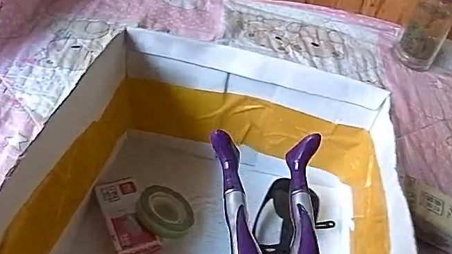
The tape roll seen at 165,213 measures 4.9 centimeters across.
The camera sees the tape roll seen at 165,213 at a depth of 33.9 centimeters.
